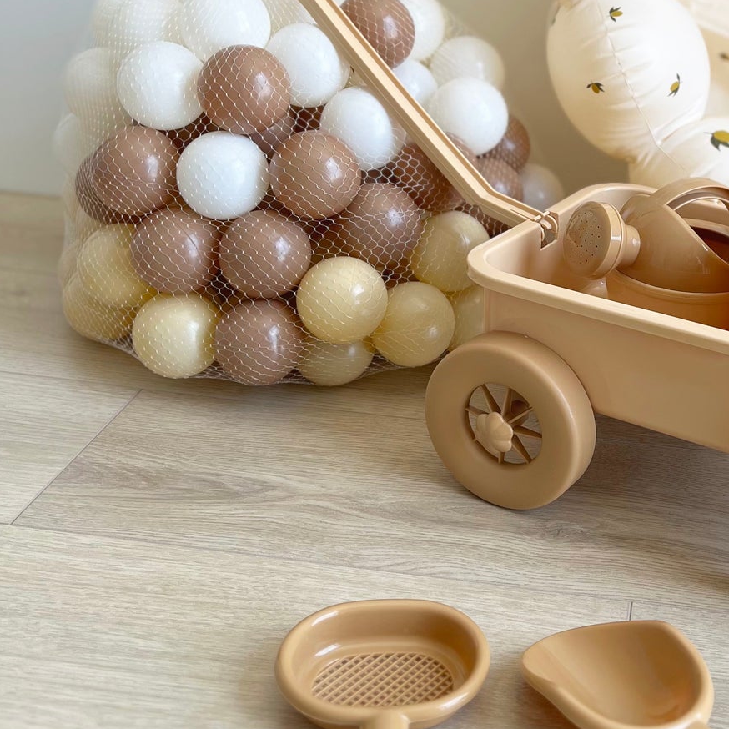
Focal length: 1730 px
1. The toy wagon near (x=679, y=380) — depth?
The camera is separated from the toy wagon near (x=679, y=380) by 99.6 cm.
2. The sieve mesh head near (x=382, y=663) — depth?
The camera is separated from the sieve mesh head near (x=382, y=663) by 90.1 cm.
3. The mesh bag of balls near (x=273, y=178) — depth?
The camera is separated from the mesh bag of balls near (x=273, y=178) by 111.8 cm.
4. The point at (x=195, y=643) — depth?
The camera is separated from the point at (x=195, y=643) by 91.2 cm.
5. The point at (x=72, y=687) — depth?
The camera is separated from the point at (x=72, y=687) by 87.9 cm.
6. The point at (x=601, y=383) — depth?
The camera is separated from the point at (x=601, y=383) by 102.4 cm.
